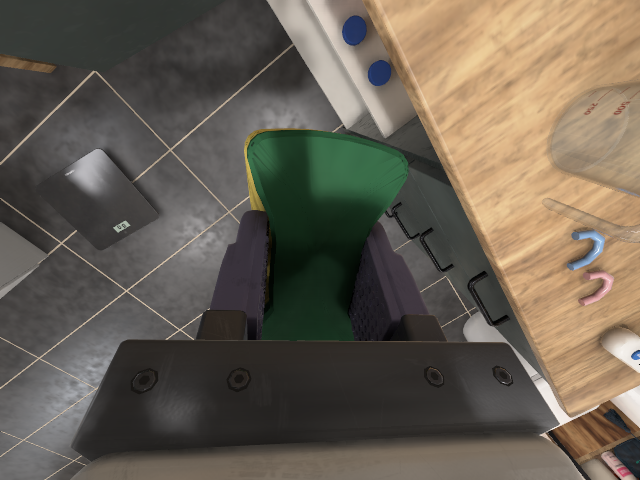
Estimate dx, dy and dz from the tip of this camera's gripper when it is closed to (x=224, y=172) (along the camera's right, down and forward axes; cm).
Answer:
(-35.9, -26.1, 93.5)

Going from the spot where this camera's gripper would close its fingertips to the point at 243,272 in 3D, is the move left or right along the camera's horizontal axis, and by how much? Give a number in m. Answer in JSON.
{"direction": "left", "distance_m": 0.019}

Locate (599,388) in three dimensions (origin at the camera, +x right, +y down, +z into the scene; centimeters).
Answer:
(46.7, 24.8, 46.7)

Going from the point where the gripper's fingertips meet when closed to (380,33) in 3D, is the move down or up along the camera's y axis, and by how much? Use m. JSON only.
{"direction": "up", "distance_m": 0.174}

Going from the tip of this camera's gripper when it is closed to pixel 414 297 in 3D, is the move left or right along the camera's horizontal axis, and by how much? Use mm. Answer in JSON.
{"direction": "right", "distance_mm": 35}

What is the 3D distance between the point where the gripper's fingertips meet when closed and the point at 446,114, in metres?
0.202

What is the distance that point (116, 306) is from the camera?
4.136 ft

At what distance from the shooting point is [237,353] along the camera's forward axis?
0.201 feet

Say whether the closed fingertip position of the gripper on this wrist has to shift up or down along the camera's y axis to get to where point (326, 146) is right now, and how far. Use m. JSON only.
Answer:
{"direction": "up", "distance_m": 0.037}

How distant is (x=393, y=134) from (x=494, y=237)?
379 millimetres

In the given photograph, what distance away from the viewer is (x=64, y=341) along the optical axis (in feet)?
4.292

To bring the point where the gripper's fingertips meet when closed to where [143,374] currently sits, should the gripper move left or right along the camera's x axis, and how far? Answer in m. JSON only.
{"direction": "left", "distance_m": 0.030}

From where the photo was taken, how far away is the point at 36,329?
4.144ft

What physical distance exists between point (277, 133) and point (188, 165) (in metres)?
1.085

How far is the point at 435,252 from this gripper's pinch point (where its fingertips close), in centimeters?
73.3

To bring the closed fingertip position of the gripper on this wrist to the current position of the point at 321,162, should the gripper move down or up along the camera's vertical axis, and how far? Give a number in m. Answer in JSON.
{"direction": "up", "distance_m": 0.032}

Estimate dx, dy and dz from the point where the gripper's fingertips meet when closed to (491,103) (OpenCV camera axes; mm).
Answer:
(158, -125, 118)

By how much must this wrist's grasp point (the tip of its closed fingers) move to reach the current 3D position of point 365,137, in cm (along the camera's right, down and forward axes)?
(12.8, -28.2, 62.8)

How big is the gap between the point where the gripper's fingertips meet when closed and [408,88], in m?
0.200

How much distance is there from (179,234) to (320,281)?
3.868ft
